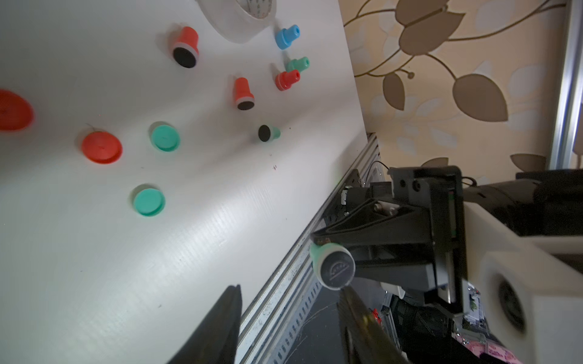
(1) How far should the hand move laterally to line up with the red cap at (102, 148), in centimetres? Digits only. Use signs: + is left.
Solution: 16.6
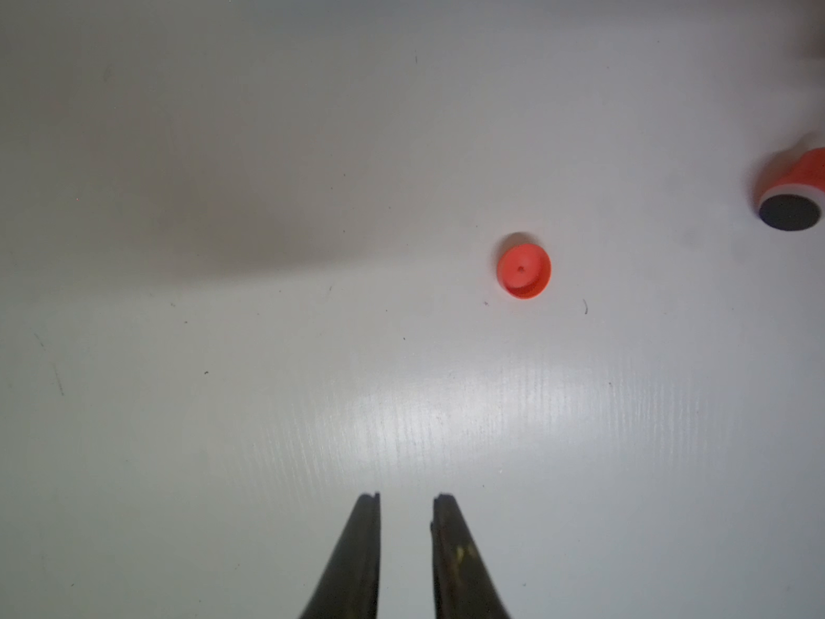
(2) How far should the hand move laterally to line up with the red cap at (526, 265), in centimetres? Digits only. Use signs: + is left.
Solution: -6.2
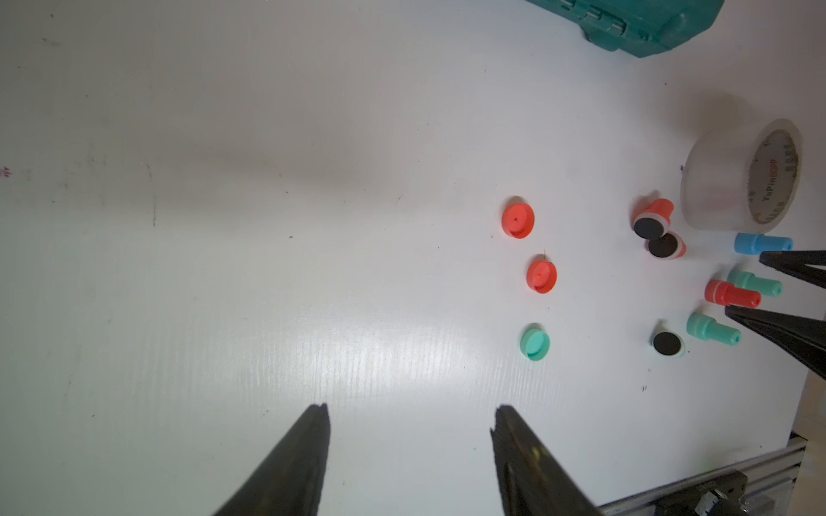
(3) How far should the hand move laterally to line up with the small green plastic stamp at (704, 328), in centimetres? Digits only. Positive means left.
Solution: -32.9
